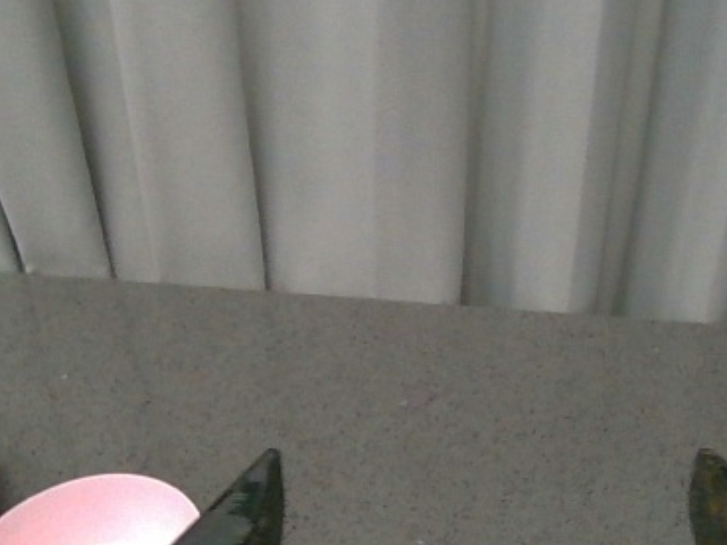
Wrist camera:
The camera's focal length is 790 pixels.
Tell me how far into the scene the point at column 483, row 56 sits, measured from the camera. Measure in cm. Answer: 61.5 cm
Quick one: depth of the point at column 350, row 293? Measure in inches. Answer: 27.9 in
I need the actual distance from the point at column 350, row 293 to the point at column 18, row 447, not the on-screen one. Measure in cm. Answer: 29.5 cm
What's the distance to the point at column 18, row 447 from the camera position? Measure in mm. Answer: 545 mm
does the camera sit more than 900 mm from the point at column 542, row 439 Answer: nope
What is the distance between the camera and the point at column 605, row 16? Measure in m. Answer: 0.557 m
